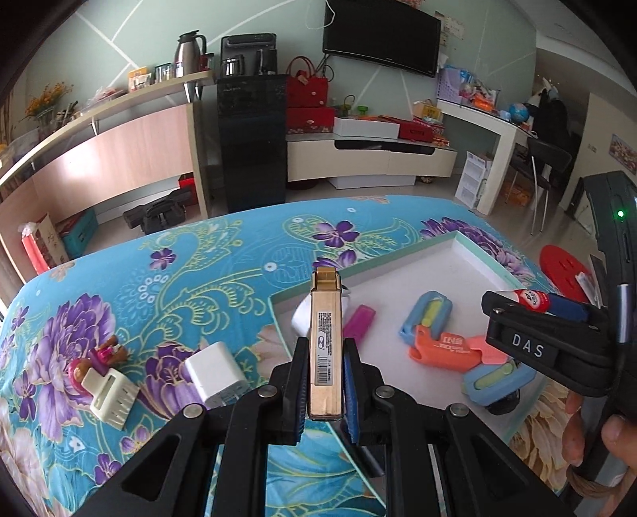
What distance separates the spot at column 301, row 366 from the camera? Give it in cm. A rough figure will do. I'd say 9 centimeters.
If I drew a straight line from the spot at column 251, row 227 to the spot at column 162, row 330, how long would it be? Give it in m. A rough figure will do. Roughly 0.19 meters in a straight line.
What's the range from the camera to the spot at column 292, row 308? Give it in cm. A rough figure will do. Approximately 24 centimeters.
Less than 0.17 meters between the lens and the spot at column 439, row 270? Nope
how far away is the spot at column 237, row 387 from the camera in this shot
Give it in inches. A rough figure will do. It's about 7 inches away.
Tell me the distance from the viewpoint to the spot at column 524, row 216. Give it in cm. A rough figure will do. Roughly 167 centimeters from the viewpoint.
